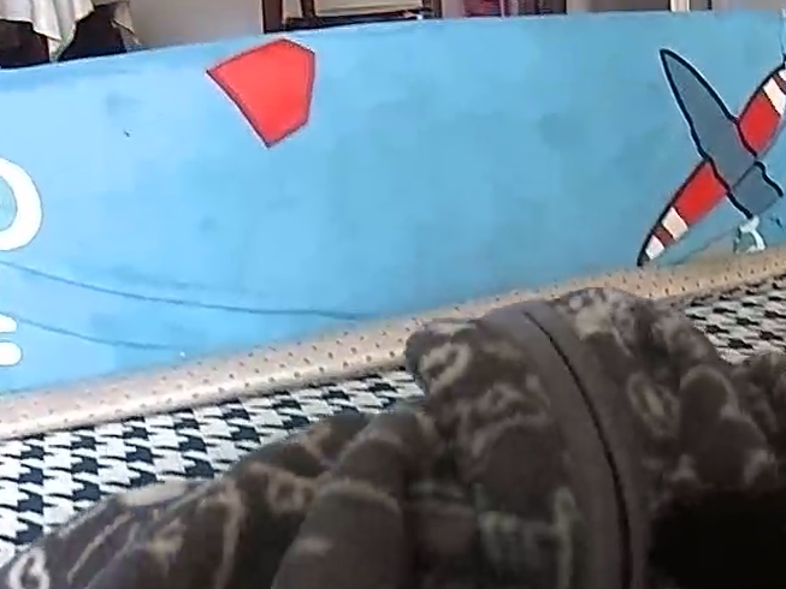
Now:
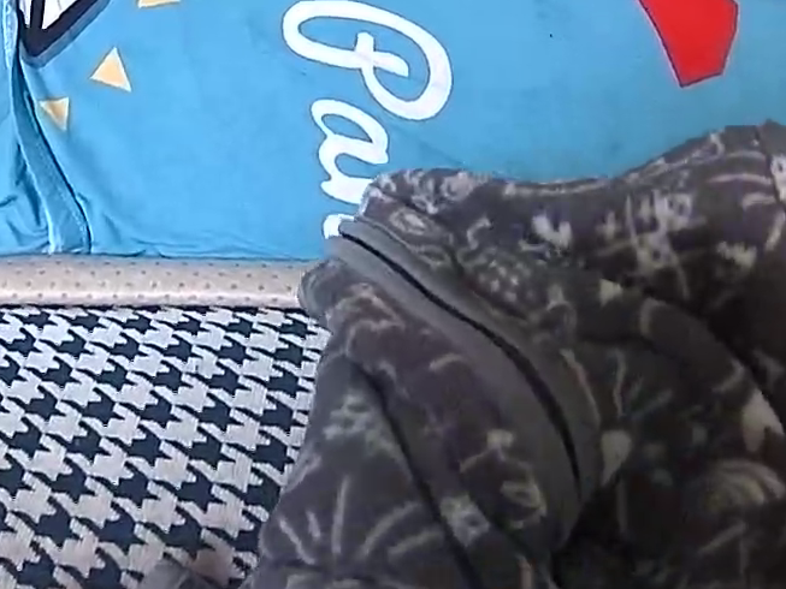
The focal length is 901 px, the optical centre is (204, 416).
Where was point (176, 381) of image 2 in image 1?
out of view
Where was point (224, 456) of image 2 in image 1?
out of view
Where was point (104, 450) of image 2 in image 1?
out of view
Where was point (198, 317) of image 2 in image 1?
out of view
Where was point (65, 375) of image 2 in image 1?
out of view
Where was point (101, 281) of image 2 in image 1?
out of view
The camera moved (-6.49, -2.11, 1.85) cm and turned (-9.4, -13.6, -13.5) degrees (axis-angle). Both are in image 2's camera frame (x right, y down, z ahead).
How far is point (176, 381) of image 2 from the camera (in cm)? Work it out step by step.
Match in image 1: out of view, so can't triangulate
Estimated depth ≈ 38.5 cm
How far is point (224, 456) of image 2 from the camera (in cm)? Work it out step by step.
Match in image 1: out of view, so can't triangulate
Estimated depth ≈ 34.7 cm
